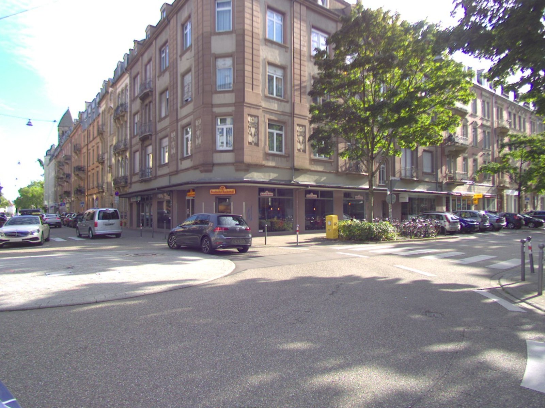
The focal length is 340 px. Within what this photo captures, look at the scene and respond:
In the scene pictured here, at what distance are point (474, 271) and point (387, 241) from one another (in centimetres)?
910

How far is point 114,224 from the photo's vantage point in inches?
766

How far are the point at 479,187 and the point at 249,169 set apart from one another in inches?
1229

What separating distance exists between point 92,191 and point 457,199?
45.8 meters

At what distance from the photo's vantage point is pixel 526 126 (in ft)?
165

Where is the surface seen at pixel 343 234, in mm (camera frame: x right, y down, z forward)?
(3743, 1565, 18487)

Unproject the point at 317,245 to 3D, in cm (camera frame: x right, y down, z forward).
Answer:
(215, 197, 1673)

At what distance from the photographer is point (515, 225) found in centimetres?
3037

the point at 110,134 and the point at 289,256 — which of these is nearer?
the point at 289,256

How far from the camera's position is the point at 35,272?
7.45 meters

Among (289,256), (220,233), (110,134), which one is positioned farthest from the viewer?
(110,134)

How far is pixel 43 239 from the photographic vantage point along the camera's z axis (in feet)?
52.7

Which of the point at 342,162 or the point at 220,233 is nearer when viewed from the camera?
the point at 220,233

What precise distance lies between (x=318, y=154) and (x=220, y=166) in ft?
20.4

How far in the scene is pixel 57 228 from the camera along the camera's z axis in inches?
1443

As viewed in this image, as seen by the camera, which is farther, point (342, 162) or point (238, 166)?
point (342, 162)

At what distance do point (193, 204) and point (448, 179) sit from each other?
25648mm

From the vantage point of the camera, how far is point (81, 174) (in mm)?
49753

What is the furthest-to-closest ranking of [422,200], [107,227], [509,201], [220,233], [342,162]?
[509,201]
[422,200]
[342,162]
[107,227]
[220,233]

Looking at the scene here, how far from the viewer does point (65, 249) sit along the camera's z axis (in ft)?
47.6

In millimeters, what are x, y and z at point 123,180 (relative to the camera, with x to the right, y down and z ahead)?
(-14851, -2326, 32951)

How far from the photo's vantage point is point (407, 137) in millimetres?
18747

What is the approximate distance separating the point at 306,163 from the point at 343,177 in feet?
12.7
